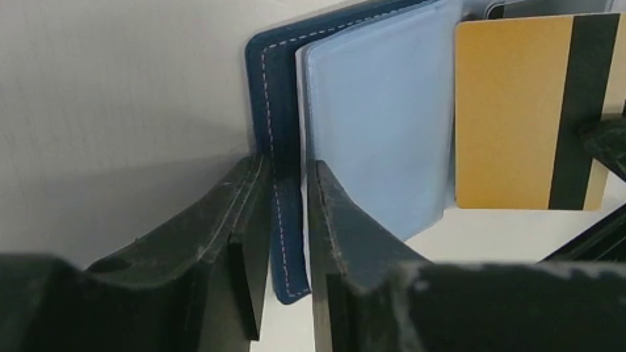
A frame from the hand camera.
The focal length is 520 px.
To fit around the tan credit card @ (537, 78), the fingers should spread 0.056 m.
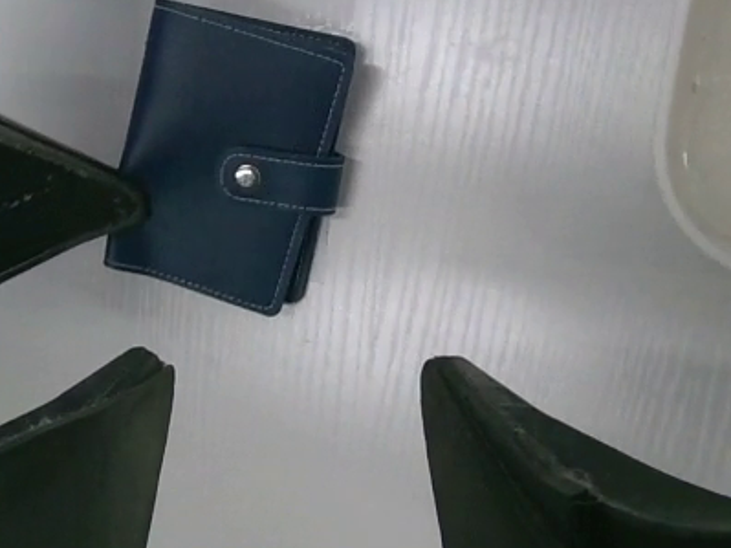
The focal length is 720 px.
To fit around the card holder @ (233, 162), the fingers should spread 0.084 m.
